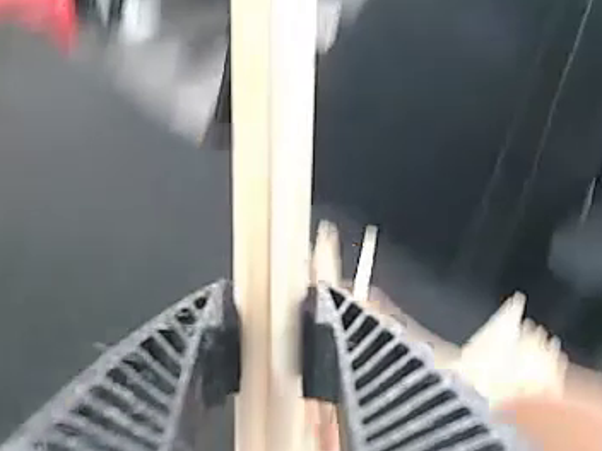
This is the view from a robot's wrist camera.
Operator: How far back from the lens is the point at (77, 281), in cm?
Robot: The depth is 49.7 cm.
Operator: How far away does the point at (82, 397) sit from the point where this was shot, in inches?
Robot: Around 3.8 in.
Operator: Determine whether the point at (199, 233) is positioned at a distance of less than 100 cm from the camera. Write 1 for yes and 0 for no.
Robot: 1
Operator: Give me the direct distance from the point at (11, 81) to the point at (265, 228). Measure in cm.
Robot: 60.6 cm or so.
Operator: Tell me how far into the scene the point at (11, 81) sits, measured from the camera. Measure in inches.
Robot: 26.0 in from the camera.
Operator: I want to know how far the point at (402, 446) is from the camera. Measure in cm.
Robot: Close to 9.2 cm.
